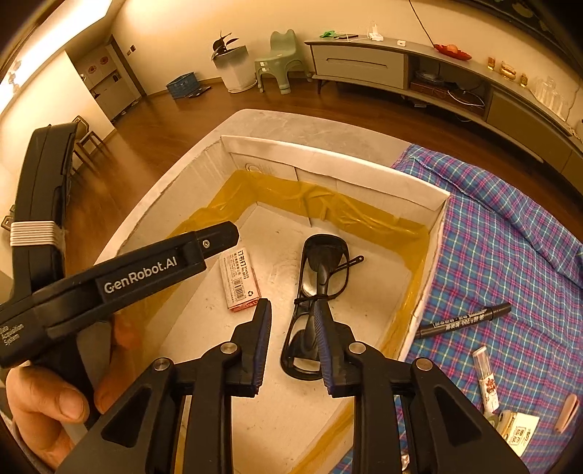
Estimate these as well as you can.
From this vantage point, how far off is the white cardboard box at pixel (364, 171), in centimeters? 14.7cm from the camera.
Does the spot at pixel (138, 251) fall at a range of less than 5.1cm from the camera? no
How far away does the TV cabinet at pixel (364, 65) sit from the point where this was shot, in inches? Approximately 36.7in.
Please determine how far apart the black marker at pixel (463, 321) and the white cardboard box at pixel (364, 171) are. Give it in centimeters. Around 17.6cm, point to point.
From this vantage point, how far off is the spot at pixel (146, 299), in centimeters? That's 20.3cm.
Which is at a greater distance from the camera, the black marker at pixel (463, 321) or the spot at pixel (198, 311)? I think the spot at pixel (198, 311).
